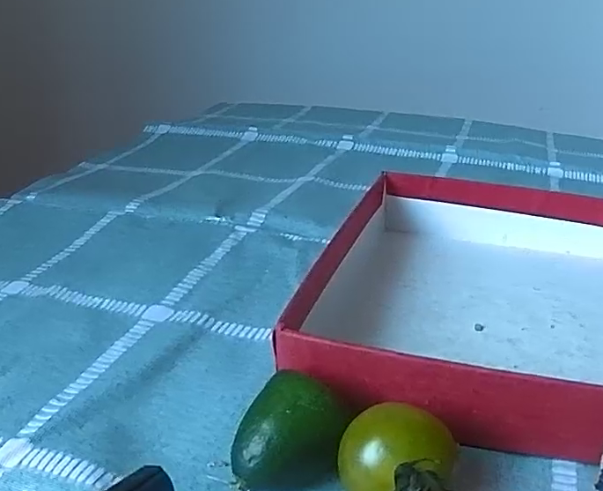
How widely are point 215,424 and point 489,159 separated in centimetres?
39.8

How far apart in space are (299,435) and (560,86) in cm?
80.1

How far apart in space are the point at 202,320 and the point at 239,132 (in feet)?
1.12

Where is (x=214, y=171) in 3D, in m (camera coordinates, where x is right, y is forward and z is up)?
(-0.066, 0.491, 0.056)

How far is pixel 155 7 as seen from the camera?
2.829 feet

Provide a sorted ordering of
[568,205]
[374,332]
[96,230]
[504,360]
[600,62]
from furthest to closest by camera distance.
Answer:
[600,62] → [96,230] → [568,205] → [374,332] → [504,360]

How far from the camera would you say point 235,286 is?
12.54 inches

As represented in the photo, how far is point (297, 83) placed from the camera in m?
0.89

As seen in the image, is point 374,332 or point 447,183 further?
point 447,183

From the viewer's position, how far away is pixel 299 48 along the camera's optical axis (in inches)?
34.25

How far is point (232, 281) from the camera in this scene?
321mm

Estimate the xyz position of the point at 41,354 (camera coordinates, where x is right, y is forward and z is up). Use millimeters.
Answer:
(-110, 259, -43)

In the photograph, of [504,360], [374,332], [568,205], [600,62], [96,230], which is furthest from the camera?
[600,62]

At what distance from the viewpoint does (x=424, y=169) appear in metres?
0.51

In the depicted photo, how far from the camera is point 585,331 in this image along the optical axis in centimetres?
26.9

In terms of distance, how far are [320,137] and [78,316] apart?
1.104 ft

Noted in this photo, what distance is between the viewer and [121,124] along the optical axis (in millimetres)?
925

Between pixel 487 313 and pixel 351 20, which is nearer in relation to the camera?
pixel 487 313

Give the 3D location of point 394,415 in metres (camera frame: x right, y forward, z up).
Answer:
(0.025, 0.176, -0.047)

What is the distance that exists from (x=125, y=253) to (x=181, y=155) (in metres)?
0.20

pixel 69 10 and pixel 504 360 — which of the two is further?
pixel 69 10

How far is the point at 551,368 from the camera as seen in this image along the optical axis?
0.24m

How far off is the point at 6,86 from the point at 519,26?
74.2 cm
